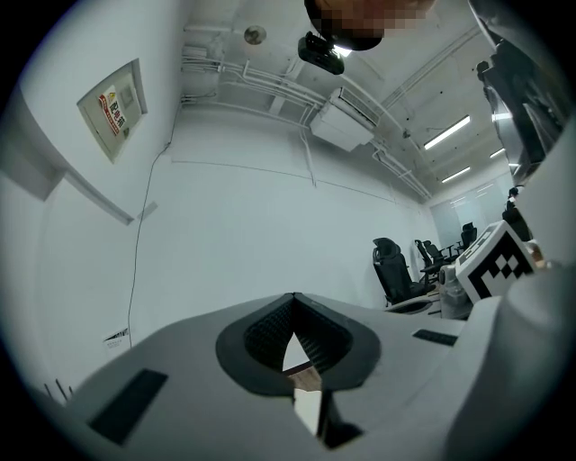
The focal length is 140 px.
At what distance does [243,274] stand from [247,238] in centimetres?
29.3

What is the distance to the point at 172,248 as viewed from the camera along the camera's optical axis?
82.1 cm

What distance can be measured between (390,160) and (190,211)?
3240 mm

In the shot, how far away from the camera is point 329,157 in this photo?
77.75 inches

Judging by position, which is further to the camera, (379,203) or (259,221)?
(379,203)

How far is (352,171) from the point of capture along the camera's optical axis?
2.149m

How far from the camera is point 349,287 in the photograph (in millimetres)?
1407

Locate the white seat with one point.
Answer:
[307, 411]

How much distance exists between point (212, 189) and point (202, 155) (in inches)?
16.54

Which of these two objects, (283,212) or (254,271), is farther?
(283,212)

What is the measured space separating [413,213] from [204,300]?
4949mm

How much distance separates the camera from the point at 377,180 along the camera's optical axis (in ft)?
8.366

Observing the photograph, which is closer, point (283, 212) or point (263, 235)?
point (263, 235)

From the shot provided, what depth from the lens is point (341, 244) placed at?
153.2 cm

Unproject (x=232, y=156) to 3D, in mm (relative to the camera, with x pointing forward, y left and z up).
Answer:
(1247, 597, 767)

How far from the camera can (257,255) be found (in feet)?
3.593

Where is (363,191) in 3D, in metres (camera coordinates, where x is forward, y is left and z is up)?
(2.110, -1.234, 0.661)

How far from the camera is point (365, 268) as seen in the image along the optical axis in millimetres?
1611
